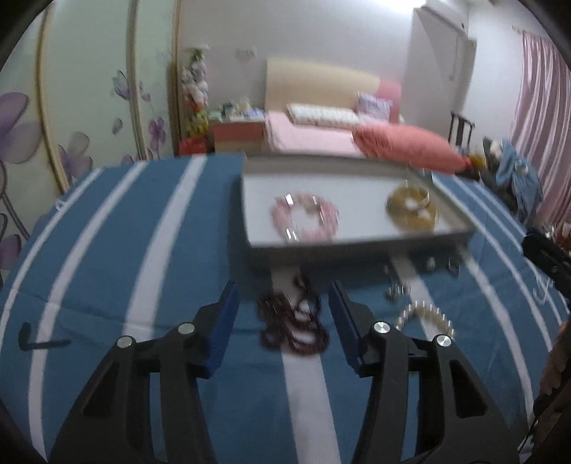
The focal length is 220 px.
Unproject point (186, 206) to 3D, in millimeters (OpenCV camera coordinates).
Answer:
(-128, -34, 264)

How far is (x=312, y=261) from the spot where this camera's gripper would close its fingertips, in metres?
0.072

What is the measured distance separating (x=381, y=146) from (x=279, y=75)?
1262 millimetres

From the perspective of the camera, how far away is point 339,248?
191 mm

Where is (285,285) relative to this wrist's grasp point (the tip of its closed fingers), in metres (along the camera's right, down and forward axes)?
(0.000, 0.011, 0.058)

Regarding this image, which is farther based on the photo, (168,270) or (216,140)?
(216,140)

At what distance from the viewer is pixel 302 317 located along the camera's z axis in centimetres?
16.5

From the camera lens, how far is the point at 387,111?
1.887m

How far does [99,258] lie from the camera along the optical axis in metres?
0.183

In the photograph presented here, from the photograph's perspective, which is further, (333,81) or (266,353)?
(333,81)

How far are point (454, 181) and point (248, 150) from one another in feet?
5.608

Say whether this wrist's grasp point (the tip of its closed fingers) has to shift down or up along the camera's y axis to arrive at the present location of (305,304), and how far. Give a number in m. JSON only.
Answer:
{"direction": "down", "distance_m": 0.025}

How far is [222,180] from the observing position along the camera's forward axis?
12.66 inches

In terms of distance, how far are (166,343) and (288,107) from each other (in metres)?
2.115

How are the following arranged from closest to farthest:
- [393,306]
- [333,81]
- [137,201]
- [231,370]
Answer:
[231,370] < [393,306] < [137,201] < [333,81]

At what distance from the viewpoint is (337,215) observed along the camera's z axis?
27.2cm

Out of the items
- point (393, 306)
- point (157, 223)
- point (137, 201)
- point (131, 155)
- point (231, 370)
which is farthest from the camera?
point (131, 155)

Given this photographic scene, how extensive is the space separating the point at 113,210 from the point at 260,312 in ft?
0.866

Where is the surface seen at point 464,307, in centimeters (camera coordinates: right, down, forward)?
(20.0, 8.4, 17.2)

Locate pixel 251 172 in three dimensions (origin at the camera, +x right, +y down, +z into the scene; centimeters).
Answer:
(-5.2, -9.4, 32.9)

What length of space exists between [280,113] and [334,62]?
2.628ft

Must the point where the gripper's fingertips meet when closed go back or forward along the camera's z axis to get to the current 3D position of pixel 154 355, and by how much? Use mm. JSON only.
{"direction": "back", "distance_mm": 66}

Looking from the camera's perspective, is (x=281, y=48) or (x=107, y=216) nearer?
(x=107, y=216)

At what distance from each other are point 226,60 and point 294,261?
86.29 inches

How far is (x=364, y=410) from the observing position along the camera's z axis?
0.354 feet

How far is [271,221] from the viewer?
9.90 inches

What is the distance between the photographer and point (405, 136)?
1.101m
